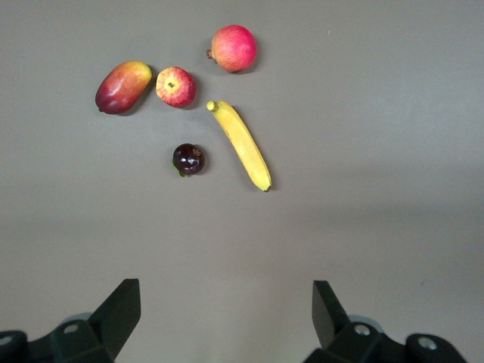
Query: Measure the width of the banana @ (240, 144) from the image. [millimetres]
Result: I'd put it at 39 mm.
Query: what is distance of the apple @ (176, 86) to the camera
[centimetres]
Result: I'd estimate 51.1 cm.
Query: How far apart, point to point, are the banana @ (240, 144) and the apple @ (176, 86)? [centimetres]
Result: Somewhere around 15.1 cm.
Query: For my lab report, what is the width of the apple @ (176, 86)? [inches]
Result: The apple @ (176, 86): about 2.8 in.
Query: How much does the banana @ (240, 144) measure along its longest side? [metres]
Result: It's about 0.180 m long.
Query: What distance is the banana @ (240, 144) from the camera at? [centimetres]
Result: Around 53.3 cm.
